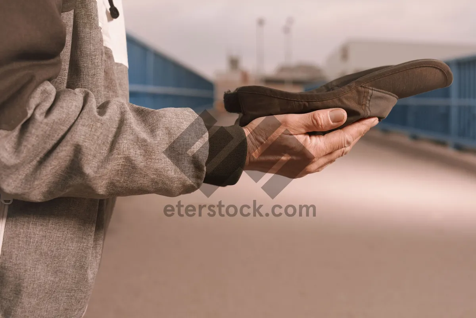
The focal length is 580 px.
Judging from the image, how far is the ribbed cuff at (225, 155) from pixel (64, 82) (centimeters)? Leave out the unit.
21.4

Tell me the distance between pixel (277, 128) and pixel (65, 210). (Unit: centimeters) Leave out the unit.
29.1

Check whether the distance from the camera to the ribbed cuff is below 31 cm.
no

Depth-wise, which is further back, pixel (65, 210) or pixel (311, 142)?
pixel (311, 142)

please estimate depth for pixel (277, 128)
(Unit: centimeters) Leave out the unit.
78.2

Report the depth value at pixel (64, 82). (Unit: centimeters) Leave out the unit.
70.5

